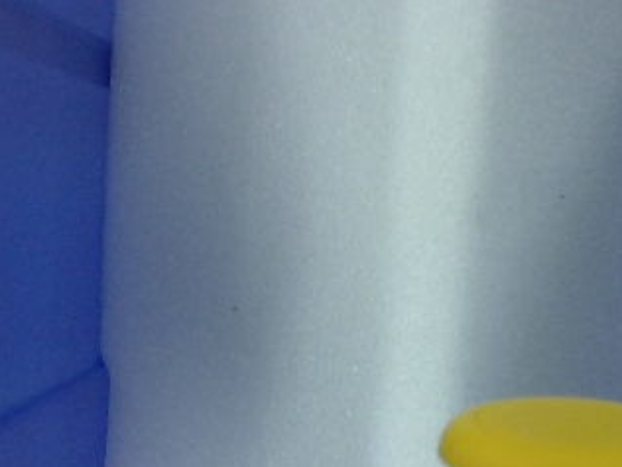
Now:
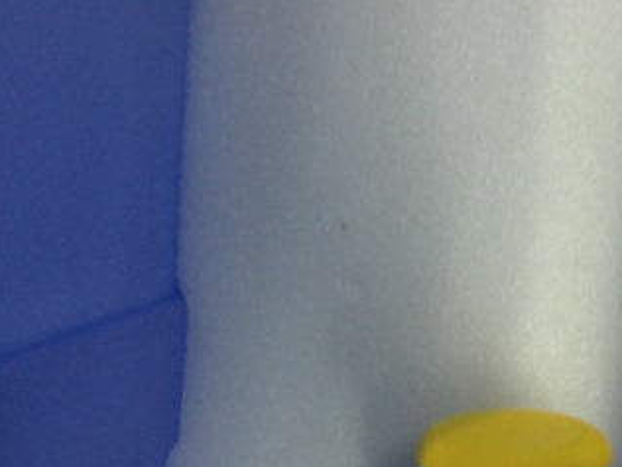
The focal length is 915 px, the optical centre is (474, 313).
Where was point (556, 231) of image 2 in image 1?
[408, 310]
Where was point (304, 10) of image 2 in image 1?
[199, 138]
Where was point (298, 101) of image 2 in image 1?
[196, 210]
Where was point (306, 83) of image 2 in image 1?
[202, 195]
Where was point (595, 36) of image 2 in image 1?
[435, 155]
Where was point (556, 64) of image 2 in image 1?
[404, 177]
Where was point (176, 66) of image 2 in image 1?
[94, 187]
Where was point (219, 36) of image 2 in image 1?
[130, 159]
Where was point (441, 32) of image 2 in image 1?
[311, 153]
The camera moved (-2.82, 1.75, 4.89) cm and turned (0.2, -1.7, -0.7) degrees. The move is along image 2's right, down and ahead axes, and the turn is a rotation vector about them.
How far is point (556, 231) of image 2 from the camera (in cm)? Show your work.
In image 1: (408, 310)
Lens distortion: small
With the camera's turn undone = (408, 310) rotated by (-0.2, 1.7, 0.7) degrees = (435, 313)
Disparity in x = 435 - 556 = -121 px
Pixels from centre = 435 - 474 = -39 px
Depth = (focal length * move right - pixels from centre * move ahead) / disparity = (915 * (-2.82) - (-39) * 4.89) / (-121) = (-2580.3 - (-190.71)) / (-121) = -2389.59 / (-121) = 19.7 cm
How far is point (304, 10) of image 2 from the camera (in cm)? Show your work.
In image 1: (199, 138)
Lens distortion: small
With the camera's turn undone = (199, 138) rotated by (-0.2, 1.7, 0.7) degrees = (231, 140)
Disparity in y = 140 - 10 = 130 px
Pixels from centre = 140 - 313 = -173 px
Depth = (focal length * move down - pixels from centre * move ahead) / disparity = (915 * 1.75 - (-173) * 4.89) / 130 = (1601.25 - (-845.97)) / 130 = 2447.22 / 130 = 18.8 cm
